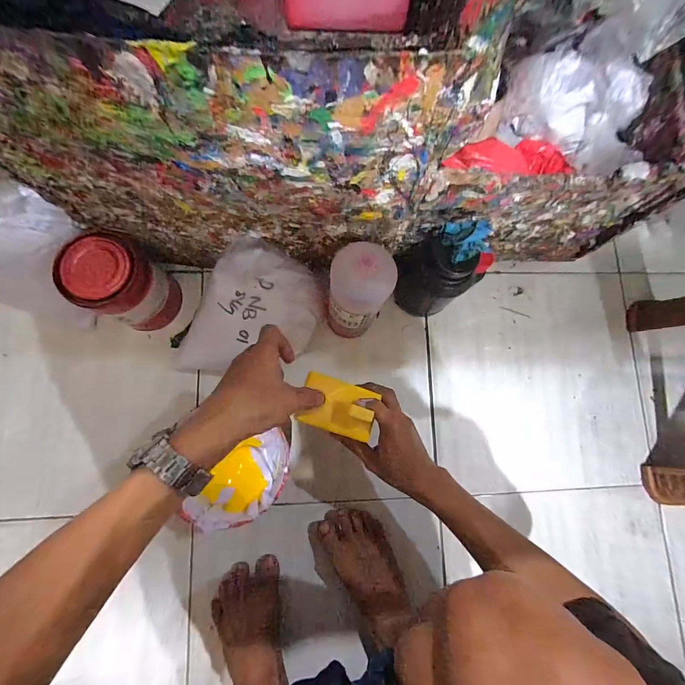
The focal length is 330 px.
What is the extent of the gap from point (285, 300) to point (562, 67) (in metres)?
0.451

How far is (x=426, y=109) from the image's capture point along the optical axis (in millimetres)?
261

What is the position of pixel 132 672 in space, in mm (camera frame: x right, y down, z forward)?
(-313, 493, 483)

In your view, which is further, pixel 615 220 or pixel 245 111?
pixel 615 220

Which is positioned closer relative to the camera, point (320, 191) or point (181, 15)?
point (181, 15)

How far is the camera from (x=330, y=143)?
0.941 ft

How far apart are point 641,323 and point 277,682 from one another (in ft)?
2.721

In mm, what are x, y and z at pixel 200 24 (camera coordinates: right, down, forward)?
(-107, -239, 258)

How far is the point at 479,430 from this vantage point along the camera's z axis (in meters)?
0.573

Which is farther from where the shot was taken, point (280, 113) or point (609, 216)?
point (609, 216)

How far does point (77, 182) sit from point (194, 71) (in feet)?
0.731

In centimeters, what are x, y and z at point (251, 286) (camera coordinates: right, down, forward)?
(-13.2, -8.1, 48.8)

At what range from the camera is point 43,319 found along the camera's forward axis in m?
0.537

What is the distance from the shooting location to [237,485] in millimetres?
473

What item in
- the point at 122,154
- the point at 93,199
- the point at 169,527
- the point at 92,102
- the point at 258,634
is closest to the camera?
the point at 92,102

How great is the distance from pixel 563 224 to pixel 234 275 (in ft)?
1.569

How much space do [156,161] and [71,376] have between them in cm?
43.1

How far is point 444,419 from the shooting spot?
1.880 ft

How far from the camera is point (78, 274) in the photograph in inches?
17.05

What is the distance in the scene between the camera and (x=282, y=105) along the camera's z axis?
24.8 centimetres

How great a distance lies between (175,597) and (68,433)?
0.309 metres

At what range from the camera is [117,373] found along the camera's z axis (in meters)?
0.576

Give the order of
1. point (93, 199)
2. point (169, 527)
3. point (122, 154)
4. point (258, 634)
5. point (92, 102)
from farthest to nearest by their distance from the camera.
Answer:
point (169, 527), point (258, 634), point (93, 199), point (122, 154), point (92, 102)
